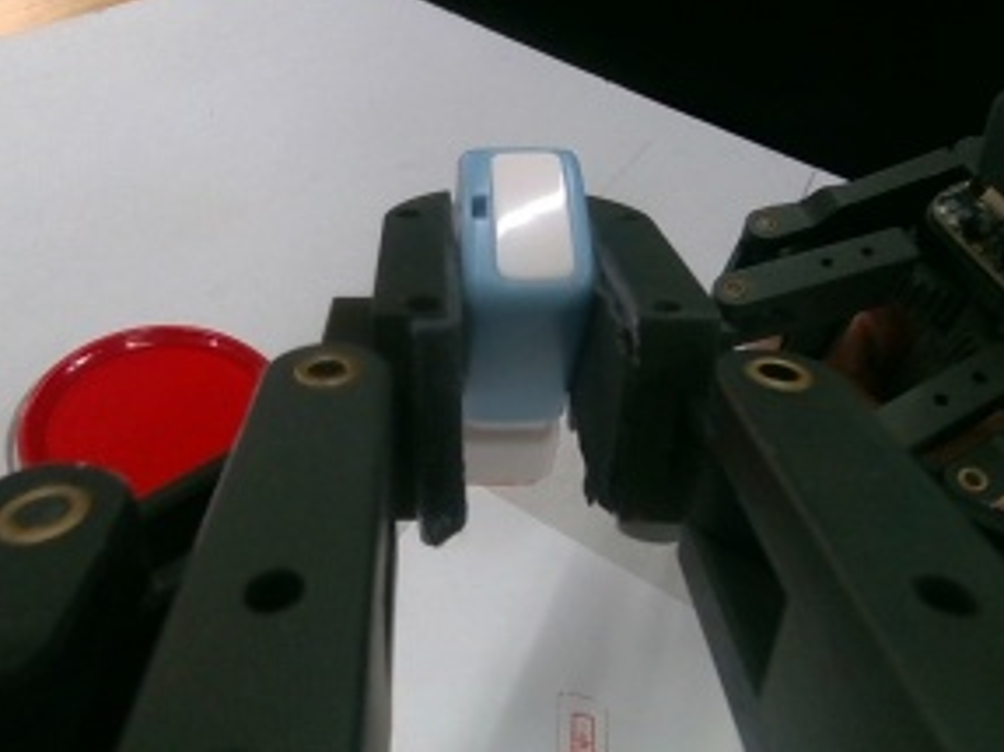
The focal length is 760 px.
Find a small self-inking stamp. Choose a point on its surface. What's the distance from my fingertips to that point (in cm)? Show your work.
Where the fingertips would meet: pixel (491, 299), depth ≈ 10.8 cm
Small self-inking stamp: pixel (522, 197), depth ≈ 10.0 cm
Forward = object depth − fingertip depth = 10.0 − 10.8 = -0.8 cm
Right of the fingertips ≈ 0.4 cm
Down from the fingertips ≈ -1.3 cm
Straight-line distance = √(forward² + right² + down²) = √((-0.8)² + 0.4² + (-1.3)²) = 1.6 cm
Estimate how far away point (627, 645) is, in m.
0.21
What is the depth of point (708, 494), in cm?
8.0
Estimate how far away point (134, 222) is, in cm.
30.1
